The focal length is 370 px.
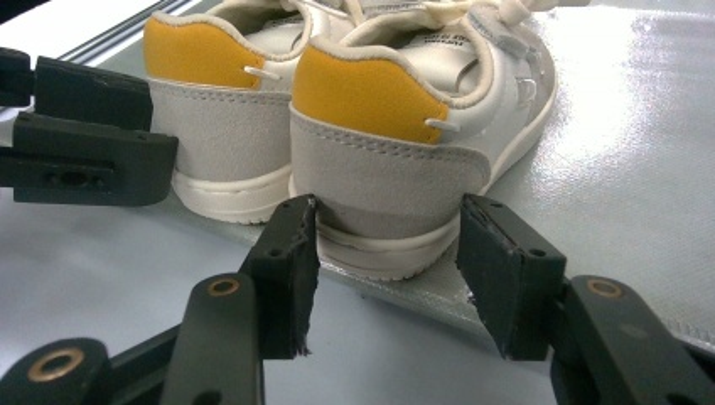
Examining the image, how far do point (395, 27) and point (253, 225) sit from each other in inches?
3.50

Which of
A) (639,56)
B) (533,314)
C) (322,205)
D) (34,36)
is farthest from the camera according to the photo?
(34,36)

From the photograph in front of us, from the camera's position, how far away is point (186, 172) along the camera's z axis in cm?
14.4

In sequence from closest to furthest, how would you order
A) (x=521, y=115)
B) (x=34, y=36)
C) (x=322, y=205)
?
(x=322, y=205) → (x=521, y=115) → (x=34, y=36)

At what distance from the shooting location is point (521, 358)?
7.4 centimetres

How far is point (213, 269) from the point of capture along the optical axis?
0.463ft

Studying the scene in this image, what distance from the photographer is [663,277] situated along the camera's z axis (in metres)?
0.12

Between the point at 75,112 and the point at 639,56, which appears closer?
the point at 75,112

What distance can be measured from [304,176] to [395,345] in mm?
62

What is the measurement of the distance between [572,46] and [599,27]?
0.03 m

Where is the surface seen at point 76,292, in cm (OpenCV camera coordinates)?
(-10.9, 3.5, 14.2)

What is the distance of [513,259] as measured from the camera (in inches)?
2.81

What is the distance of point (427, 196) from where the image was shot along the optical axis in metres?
0.10

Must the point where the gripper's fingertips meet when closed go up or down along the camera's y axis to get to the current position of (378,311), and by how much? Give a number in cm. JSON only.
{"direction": "down", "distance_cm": 2.9}

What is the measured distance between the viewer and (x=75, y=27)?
1.022ft

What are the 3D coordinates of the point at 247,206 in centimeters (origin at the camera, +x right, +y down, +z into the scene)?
(-4.0, 0.1, 13.6)

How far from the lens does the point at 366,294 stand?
130 mm

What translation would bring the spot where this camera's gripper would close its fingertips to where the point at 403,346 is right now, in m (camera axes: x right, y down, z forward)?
(0.006, 0.038, 0.005)

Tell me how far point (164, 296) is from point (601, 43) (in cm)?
26.7

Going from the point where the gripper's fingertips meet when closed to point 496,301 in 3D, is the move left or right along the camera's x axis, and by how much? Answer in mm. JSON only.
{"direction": "right", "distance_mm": 21}

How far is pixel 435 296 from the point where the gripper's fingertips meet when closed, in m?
0.03

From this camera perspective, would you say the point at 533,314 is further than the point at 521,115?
No

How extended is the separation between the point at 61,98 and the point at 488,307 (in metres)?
0.18

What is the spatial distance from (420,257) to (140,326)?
103 millimetres

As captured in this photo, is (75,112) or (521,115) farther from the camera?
(75,112)

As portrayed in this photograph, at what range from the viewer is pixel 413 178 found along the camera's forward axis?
0.301 ft

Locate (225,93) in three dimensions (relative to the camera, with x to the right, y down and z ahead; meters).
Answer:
(-0.044, -0.037, 0.123)
